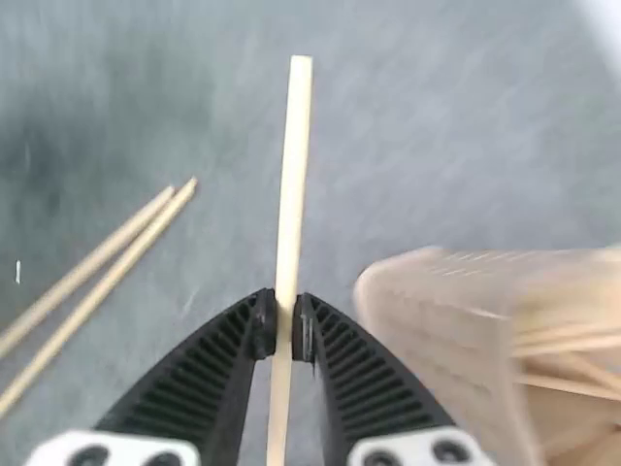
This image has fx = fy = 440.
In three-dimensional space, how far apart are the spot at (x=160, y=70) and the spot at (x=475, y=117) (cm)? 21.8 cm
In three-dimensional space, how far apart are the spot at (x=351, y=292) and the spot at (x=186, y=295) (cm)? 10.7 cm
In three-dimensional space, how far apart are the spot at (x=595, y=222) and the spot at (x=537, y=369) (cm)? 18.8 cm
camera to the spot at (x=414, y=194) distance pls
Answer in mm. 309 mm
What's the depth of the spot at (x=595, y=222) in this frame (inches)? 13.7 in
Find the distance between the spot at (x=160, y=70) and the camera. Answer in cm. 26.6 cm
